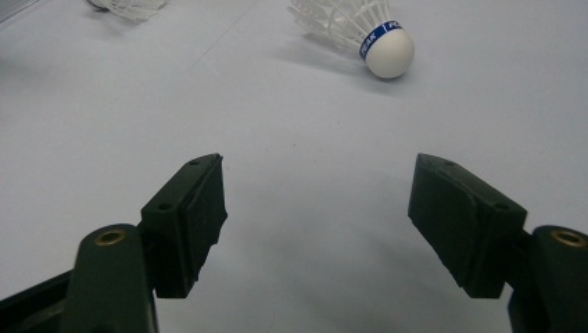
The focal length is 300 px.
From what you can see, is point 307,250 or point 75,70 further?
point 75,70

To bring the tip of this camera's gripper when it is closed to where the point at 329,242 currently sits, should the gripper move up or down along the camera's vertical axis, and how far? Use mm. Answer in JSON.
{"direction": "down", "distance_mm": 24}

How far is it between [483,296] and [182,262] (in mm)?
71

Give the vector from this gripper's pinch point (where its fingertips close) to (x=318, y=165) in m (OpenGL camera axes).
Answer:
(0.003, 0.007, -0.031)

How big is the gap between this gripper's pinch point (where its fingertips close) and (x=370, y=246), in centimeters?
3.3

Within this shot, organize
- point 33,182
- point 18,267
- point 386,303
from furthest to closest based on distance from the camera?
point 33,182 → point 18,267 → point 386,303

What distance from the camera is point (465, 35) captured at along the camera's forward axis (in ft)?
0.617

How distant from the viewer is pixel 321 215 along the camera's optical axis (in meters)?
0.128

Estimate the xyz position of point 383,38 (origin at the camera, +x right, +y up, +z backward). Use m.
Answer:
(0.046, 0.066, -0.154)

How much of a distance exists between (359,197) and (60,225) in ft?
0.468

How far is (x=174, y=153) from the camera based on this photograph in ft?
0.531

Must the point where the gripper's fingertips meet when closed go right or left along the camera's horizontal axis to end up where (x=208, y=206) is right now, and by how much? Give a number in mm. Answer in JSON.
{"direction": "left", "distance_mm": 32}

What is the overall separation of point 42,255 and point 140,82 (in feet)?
0.398

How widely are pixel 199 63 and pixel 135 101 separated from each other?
0.164ft

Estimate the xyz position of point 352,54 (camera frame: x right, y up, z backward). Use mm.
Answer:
(38, 71, -191)

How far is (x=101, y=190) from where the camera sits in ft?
0.504

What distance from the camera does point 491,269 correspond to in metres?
0.068

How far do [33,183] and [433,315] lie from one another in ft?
0.669

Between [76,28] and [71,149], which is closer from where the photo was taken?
[71,149]

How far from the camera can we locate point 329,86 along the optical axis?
0.176m

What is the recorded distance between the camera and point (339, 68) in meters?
0.185

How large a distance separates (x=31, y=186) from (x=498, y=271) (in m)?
0.213

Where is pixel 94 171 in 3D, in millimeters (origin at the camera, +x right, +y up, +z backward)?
(-108, -3, -163)

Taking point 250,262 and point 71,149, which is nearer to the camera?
point 250,262

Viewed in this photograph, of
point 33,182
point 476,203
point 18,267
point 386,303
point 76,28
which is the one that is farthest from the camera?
point 76,28

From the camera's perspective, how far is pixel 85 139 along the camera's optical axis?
180mm

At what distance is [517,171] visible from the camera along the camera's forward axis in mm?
128
